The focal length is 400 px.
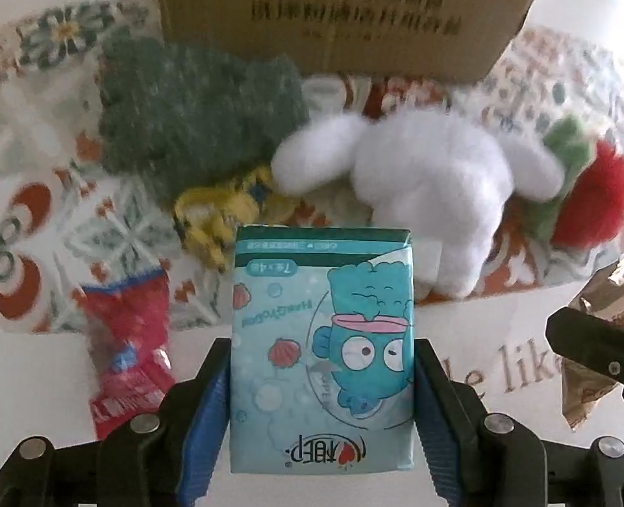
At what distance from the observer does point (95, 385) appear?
0.163 m

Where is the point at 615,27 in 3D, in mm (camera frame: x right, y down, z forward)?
(477, -356, 416)

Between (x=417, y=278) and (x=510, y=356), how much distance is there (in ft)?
0.293

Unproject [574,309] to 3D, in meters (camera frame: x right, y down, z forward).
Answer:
(0.098, 0.022, 0.126)

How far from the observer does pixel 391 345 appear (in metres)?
0.104

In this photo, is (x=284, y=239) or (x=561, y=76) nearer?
(x=284, y=239)

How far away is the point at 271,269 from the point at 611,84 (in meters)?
0.458

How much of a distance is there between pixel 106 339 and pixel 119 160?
9.7cm

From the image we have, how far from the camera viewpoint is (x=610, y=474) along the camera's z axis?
52 mm

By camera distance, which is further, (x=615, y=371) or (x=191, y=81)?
(x=191, y=81)

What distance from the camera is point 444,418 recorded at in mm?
79

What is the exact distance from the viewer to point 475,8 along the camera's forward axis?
0.651 feet

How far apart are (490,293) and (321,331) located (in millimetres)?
143

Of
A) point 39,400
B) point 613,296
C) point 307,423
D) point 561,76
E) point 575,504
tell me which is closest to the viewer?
point 575,504

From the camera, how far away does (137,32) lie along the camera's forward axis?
0.254 metres

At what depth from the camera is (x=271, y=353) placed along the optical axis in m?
0.102

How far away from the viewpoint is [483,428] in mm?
72
